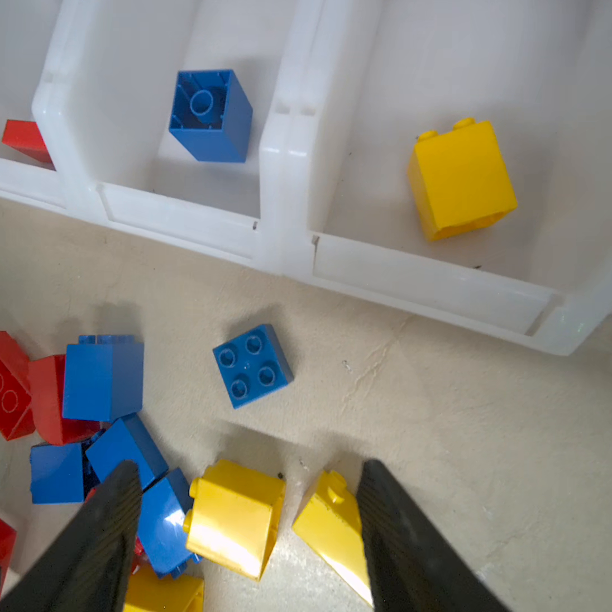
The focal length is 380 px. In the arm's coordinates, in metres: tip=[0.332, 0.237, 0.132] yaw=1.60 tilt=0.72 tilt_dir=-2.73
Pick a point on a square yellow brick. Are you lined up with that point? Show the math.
Square yellow brick: pixel (231, 520)
Going straight down, the gripper lands at: (314, 411)
Offset right in the image ~ -0.036 m
Offset up in the image ~ -0.044 m
Image right, in the arm's axes = (cos(yaw), sin(yaw)) = (cos(1.60), sin(1.60)) = (-0.029, 1.000)
Image up, in the arm's axes = (-sin(yaw), cos(yaw)) = (-1.000, -0.029)
Move = offset right * image right + offset up * image up = -0.036 * (-0.029, 1.000) + (-0.044) * (-1.000, -0.029) = (0.045, -0.035) m
Goal = tip + move = (0.332, 0.237) + (0.045, -0.035) = (0.377, 0.202) m
Length of the move = sqrt(0.045**2 + (-0.035)**2) = 0.057 m
Lined up (within 0.02 m)? 0.057 >= 0.02, so no
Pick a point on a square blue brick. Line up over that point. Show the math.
Square blue brick: pixel (105, 359)
Going straight down, the gripper lands at: (314, 411)
Offset right in the image ~ -0.112 m
Offset up in the image ~ 0.026 m
Image right, in the arm's axes = (cos(yaw), sin(yaw)) = (cos(1.60), sin(1.60)) = (-0.029, 1.000)
Image up, in the arm's axes = (-sin(yaw), cos(yaw)) = (-1.000, -0.029)
Move = offset right * image right + offset up * image up = -0.112 * (-0.029, 1.000) + 0.026 * (-1.000, -0.029) = (-0.023, -0.113) m
Goal = tip + move = (0.332, 0.237) + (-0.023, -0.113) = (0.309, 0.124) m
Length of the move = sqrt((-0.023)**2 + (-0.113)**2) = 0.115 m
Already lined up (within 0.02 m)? 0.115 >= 0.02, so no
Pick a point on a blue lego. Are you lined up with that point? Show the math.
Blue lego: pixel (213, 108)
Going straight down, the gripper lands at: (314, 411)
Offset right in the image ~ -0.041 m
Offset up in the image ~ 0.149 m
Image right, in the arm's axes = (cos(yaw), sin(yaw)) = (cos(1.60), sin(1.60)) = (-0.029, 1.000)
Image up, in the arm's axes = (-sin(yaw), cos(yaw)) = (-1.000, -0.029)
Move = offset right * image right + offset up * image up = -0.041 * (-0.029, 1.000) + 0.149 * (-1.000, -0.029) = (-0.148, -0.045) m
Goal = tip + move = (0.332, 0.237) + (-0.148, -0.045) = (0.184, 0.192) m
Length of the move = sqrt((-0.148)**2 + (-0.045)**2) = 0.155 m
Lined up (within 0.02 m)? 0.155 >= 0.02, so no
